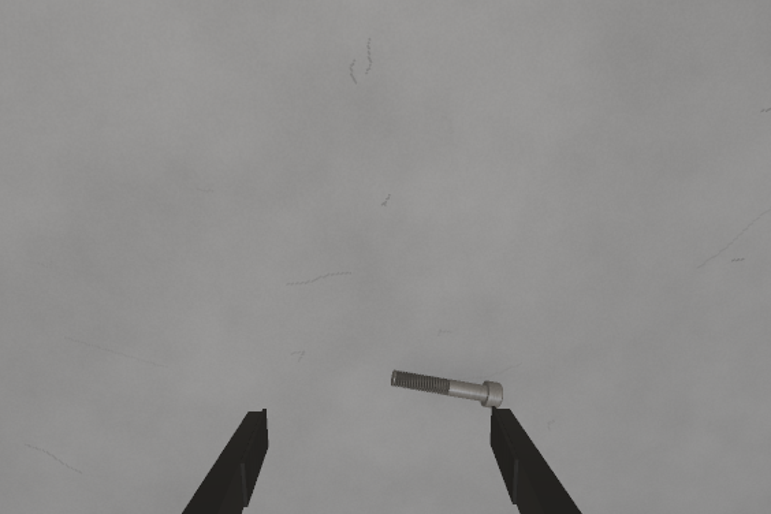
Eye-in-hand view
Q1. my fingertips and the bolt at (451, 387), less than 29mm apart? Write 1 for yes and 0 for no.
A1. 0

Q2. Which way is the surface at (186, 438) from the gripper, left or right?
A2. left

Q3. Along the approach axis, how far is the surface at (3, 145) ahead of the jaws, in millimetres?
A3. around 53mm

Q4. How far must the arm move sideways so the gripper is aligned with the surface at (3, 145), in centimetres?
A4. left: 11.3cm

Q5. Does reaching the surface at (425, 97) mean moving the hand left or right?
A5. right

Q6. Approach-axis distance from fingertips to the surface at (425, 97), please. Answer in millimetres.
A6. around 59mm

